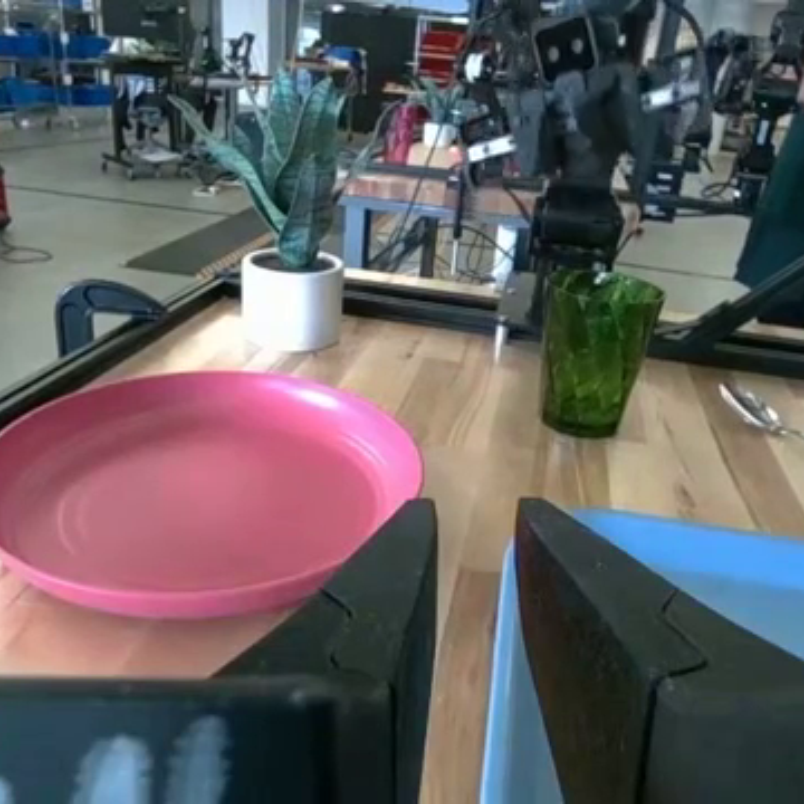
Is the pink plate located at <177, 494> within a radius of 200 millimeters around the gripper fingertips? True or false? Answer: false
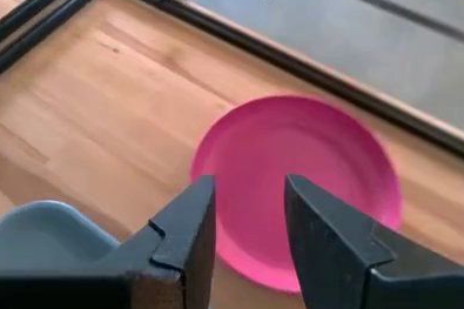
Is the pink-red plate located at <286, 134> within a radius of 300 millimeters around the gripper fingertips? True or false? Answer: false
